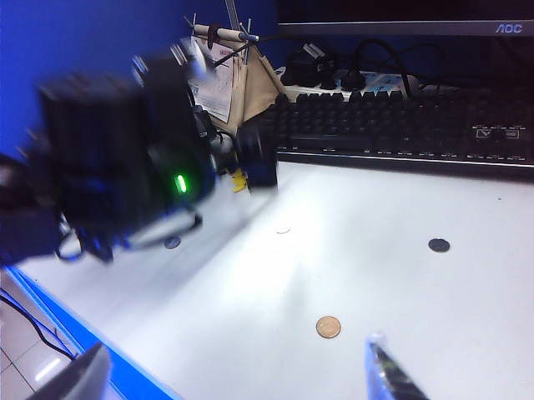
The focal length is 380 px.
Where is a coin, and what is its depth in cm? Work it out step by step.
Pixel: (327, 327)
Edges: (315, 327), (341, 327)
Apparent size = 341 − 315 = 26 px
Physical size ≈ 2.1 cm
Distance from the camera = focal length × physical size ÷ apparent size = 380 × 2.1 ÷ 26 = 30.7 cm
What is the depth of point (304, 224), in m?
0.43
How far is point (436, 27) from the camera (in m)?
0.44
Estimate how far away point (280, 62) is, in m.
0.70
